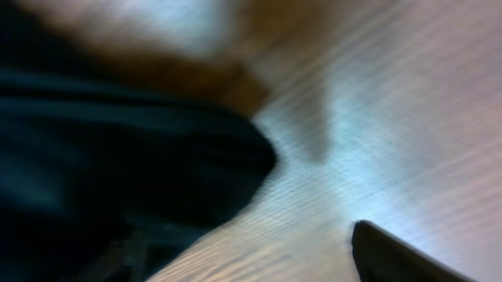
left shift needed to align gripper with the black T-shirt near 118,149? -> Yes.
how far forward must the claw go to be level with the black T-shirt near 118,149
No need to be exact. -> Approx. 21mm.
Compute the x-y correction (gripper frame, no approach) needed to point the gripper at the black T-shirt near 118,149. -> 53mm to the left and 25mm up.
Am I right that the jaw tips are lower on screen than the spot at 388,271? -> No.
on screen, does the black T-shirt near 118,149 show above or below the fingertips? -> Above.
